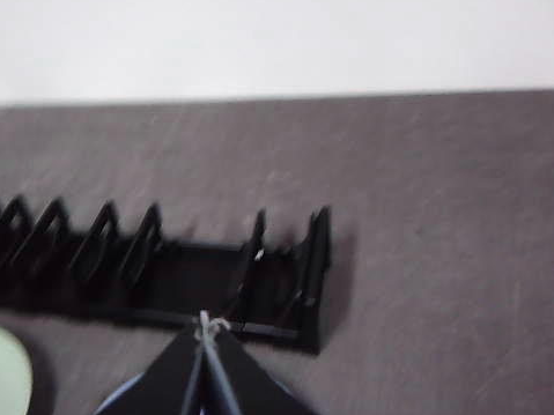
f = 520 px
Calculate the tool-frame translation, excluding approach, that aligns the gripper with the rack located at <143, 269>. It's 2.7 inches to the left and 6.5 inches down in the gripper's frame.
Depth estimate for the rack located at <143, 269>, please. 21.8 inches from the camera.
